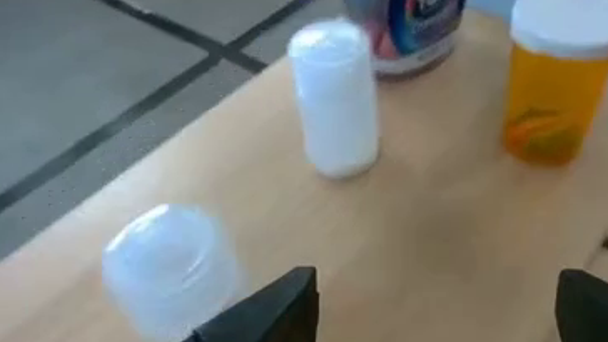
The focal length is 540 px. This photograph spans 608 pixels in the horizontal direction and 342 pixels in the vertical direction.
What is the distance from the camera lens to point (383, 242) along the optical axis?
216mm

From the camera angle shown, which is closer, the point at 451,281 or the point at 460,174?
the point at 451,281

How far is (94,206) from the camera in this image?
25.6 centimetres

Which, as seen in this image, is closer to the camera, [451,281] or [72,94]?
[451,281]

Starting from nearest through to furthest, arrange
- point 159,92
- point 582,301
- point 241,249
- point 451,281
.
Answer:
point 582,301 < point 451,281 < point 241,249 < point 159,92

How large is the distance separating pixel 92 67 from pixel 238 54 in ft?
1.712

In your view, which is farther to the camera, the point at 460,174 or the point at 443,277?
the point at 460,174

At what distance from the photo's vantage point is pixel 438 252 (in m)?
0.208

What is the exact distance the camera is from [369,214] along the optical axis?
227 mm

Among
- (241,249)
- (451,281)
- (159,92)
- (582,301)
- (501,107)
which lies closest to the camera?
(582,301)

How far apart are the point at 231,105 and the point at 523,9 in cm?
15.3

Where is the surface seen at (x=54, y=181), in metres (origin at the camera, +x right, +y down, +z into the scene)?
(-0.724, 0.034, 1.745)

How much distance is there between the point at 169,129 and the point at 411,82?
1.625 meters

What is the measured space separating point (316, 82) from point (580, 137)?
0.119 m

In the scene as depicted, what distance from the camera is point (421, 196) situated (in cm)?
23.0

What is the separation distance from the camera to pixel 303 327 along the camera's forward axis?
9.2 centimetres

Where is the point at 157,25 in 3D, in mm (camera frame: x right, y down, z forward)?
(-558, -568, 2288)

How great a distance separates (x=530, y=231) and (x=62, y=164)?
178.1 cm

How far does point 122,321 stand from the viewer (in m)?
0.211

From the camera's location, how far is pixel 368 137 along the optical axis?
0.236 m

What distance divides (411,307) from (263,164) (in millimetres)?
101

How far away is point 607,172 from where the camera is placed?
0.222 m

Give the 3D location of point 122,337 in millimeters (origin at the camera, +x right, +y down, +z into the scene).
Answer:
(-64, 61, 206)
